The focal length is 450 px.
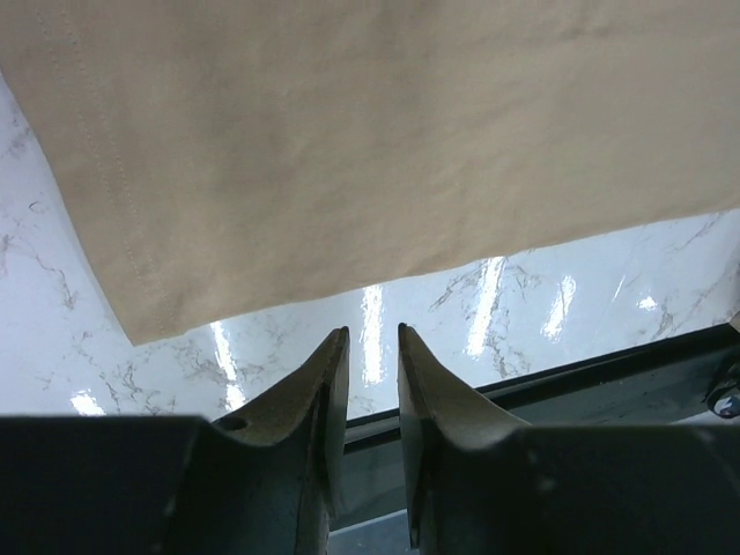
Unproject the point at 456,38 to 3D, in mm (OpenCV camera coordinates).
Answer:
(31, -93, 174)

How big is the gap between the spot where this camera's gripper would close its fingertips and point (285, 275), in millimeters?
85

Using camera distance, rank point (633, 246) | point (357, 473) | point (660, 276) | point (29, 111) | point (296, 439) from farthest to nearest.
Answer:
point (357, 473) → point (660, 276) → point (633, 246) → point (29, 111) → point (296, 439)

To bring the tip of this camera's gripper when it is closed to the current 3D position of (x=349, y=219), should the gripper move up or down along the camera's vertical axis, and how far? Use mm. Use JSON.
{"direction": "up", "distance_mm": 47}

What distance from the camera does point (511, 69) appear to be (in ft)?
0.62

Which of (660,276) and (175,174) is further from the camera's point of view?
(660,276)

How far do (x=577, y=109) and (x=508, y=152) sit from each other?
3.7cm

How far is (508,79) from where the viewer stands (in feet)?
0.62

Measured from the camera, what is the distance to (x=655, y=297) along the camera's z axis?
33.4 centimetres

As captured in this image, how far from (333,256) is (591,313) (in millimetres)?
204

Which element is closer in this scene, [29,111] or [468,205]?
[29,111]

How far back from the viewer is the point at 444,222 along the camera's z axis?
0.749ft

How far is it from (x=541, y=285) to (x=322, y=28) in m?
0.20

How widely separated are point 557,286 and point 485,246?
7.5 centimetres

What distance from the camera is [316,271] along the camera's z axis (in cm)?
22.3

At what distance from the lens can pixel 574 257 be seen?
0.28 metres

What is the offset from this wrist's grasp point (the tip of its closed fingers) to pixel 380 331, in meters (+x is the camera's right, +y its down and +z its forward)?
(0.004, 0.012, 0.118)

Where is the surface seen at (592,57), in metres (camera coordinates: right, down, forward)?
(0.094, -0.097, 0.195)

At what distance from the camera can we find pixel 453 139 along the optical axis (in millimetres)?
201

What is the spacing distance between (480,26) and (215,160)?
0.377 ft

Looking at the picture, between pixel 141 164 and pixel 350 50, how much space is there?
89 millimetres

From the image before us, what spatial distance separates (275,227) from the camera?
20.2cm

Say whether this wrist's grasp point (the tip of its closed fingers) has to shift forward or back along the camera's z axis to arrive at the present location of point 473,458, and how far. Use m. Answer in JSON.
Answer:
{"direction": "back", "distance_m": 0.102}

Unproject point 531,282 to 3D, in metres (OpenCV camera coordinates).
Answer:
(0.096, 0.002, 0.280)

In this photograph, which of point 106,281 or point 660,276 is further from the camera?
point 660,276

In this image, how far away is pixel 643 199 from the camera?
260 millimetres

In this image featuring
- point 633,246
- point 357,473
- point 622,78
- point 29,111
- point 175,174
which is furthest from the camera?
point 357,473
